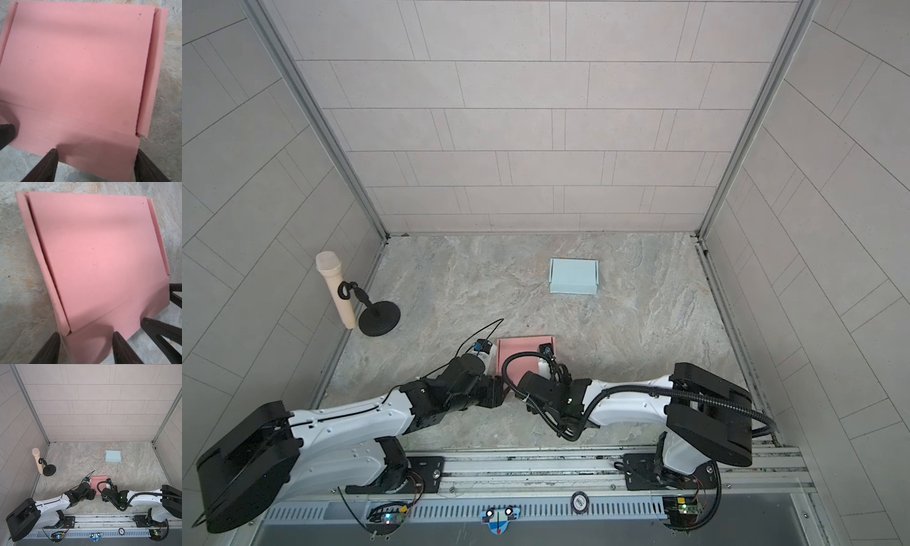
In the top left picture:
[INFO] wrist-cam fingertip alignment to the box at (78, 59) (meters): 0.012 left, then 0.068 up
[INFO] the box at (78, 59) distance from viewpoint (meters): 0.099
